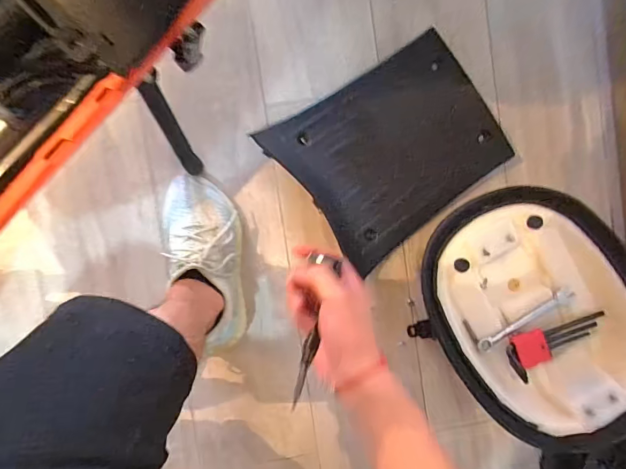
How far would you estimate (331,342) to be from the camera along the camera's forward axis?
34.9 cm

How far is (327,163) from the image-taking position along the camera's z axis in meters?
0.660

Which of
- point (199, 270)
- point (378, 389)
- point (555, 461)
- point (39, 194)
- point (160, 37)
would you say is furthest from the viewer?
point (555, 461)

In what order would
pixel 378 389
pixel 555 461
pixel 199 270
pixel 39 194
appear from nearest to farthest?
1. pixel 378 389
2. pixel 199 270
3. pixel 39 194
4. pixel 555 461

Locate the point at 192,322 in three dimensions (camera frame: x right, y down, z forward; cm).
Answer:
(-13.7, 10.1, 46.3)

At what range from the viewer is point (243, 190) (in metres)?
0.672

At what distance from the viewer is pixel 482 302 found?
641 mm

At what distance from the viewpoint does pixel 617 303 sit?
61.4 cm

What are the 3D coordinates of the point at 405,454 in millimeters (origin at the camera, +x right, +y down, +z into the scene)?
(73, 174, 320)

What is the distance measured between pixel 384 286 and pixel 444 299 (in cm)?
11.2

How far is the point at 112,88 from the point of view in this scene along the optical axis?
41.5 cm

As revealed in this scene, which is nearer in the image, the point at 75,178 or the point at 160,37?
the point at 160,37

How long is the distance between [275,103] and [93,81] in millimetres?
304

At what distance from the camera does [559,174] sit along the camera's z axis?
0.715 m

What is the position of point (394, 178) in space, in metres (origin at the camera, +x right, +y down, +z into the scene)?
(0.131, -0.092, 0.658)

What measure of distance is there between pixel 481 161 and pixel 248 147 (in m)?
0.380

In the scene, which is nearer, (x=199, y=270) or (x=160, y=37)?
(x=160, y=37)

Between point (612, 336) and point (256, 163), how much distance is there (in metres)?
0.612

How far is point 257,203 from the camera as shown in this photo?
67.6 centimetres

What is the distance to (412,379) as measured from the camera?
72.2 cm

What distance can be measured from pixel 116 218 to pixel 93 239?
4.8cm

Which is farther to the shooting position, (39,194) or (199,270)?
(39,194)

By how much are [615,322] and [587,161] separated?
0.917 ft
